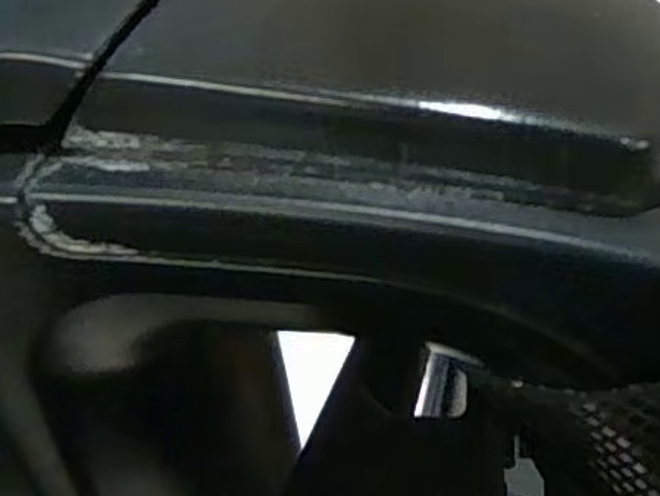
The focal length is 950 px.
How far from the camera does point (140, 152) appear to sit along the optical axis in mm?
70

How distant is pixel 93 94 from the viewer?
0.226 ft

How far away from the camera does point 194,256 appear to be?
2.77 inches

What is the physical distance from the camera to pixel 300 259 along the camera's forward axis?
6.9 cm

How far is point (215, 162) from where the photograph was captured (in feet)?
0.226

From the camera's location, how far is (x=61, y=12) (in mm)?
72

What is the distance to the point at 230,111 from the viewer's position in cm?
6.7

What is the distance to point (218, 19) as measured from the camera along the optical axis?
0.072m

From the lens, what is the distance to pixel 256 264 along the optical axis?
7.0 centimetres
